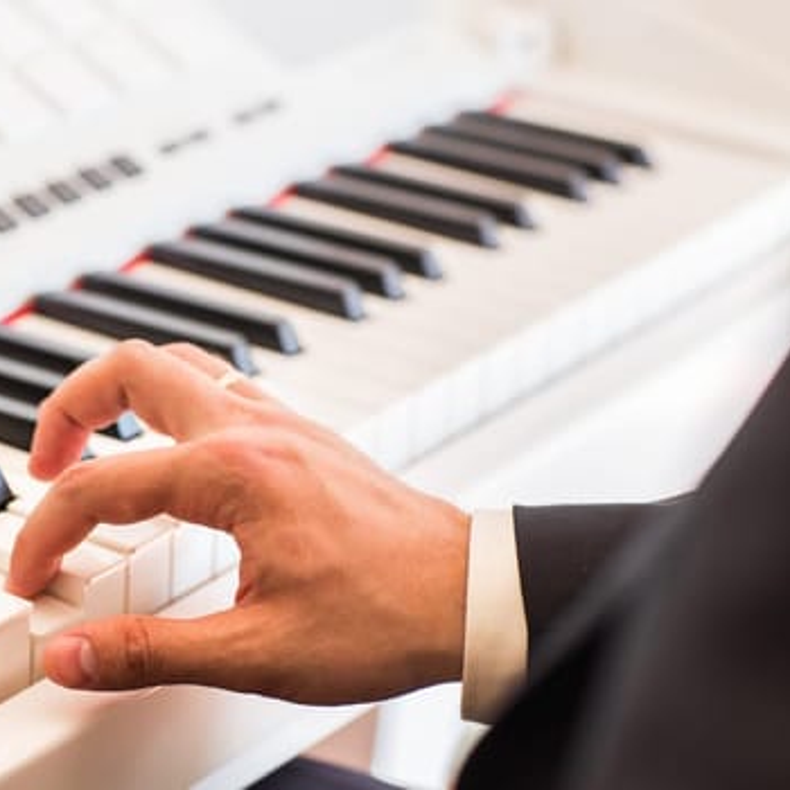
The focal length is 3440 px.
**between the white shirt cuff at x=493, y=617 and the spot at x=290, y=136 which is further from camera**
spot at x=290, y=136

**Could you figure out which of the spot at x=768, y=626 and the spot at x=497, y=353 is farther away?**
spot at x=497, y=353

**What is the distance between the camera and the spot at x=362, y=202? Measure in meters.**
1.47

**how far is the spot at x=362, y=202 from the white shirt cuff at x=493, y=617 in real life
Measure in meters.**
0.40

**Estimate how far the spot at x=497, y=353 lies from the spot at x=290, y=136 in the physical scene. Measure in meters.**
0.21

